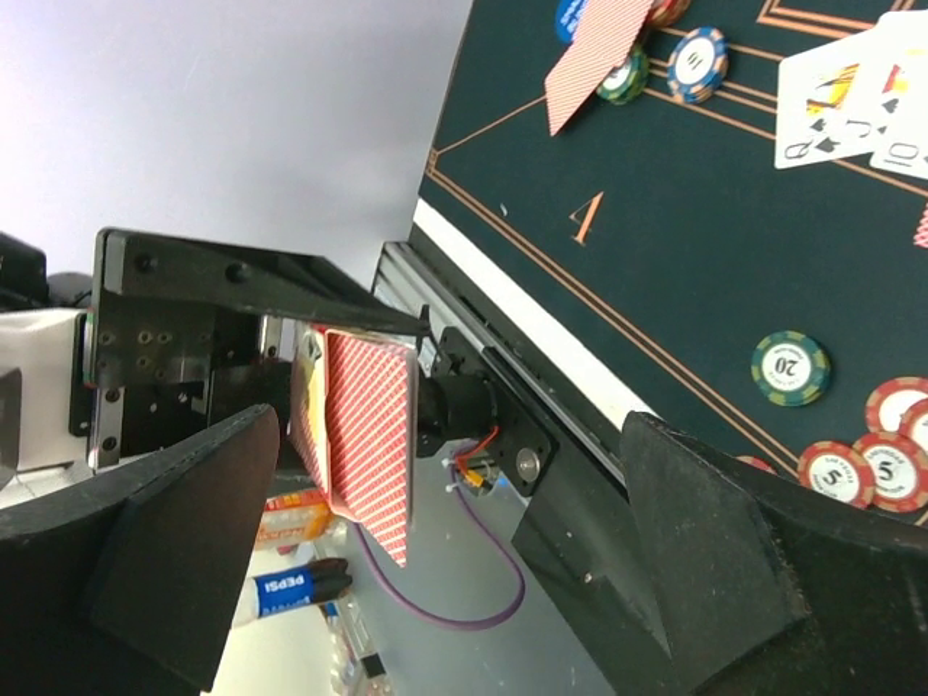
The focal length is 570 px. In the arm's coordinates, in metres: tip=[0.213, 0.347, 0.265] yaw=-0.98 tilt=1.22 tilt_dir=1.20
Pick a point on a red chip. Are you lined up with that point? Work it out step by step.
Red chip: at (835, 471)
Going straight down, the gripper lands at: (876, 386)
Offset right in the image ~ -0.018 m
Offset up in the image ~ -0.047 m
Image right, in the arm's axes = (cos(yaw), sin(yaw)) = (cos(-0.98), sin(-0.98)) = (0.557, -0.830)
Image up, in the arm's axes = (-sin(yaw), cos(yaw)) = (0.830, 0.557)
Move = offset right * image right + offset up * image up = -0.018 * (0.557, -0.830) + (-0.047) * (0.830, 0.557) = (-0.049, -0.011) m
Goal = tip + move = (0.213, 0.347) + (-0.049, -0.011) = (0.164, 0.336) m
Distance to move = sqrt((-0.049)**2 + (-0.011)**2) = 0.050 m
Lined up (within 0.02 m)? 0.050 >= 0.02, so no
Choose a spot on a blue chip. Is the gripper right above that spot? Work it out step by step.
Blue chip: at (566, 22)
Going straight down, the gripper lands at: (876, 386)
Offset right in the image ~ -0.215 m
Offset up in the image ~ 0.290 m
Image right, in the arm's axes = (cos(yaw), sin(yaw)) = (cos(-0.98), sin(-0.98)) = (0.557, -0.830)
Image up, in the arm's axes = (-sin(yaw), cos(yaw)) = (0.830, 0.557)
Move = offset right * image right + offset up * image up = -0.215 * (0.557, -0.830) + 0.290 * (0.830, 0.557) = (0.121, 0.340) m
Goal = tip + move = (0.213, 0.347) + (0.121, 0.340) = (0.334, 0.687) m
Distance to move = sqrt(0.121**2 + 0.340**2) = 0.361 m
Lined up (within 0.02 m)? 0.361 >= 0.02, so no
